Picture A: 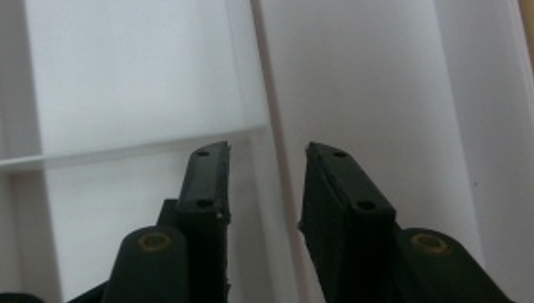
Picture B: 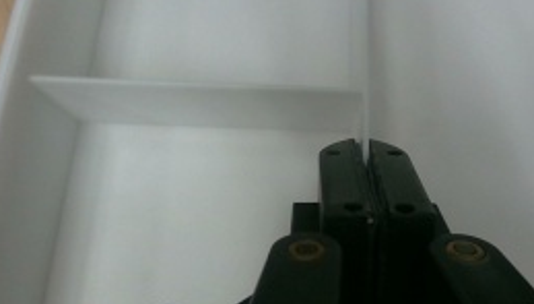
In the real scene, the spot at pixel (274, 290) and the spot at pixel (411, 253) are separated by 2.8 cm, point to point.
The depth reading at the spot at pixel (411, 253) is 7.8 cm.
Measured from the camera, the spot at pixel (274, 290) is 6.4 cm away.
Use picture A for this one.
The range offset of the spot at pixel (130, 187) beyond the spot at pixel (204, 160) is 3.2 cm.
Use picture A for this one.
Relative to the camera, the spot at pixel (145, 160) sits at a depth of 12.7 cm.
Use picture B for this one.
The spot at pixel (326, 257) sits 7.1 cm from the camera.
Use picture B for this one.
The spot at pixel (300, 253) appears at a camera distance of 7.4 cm.
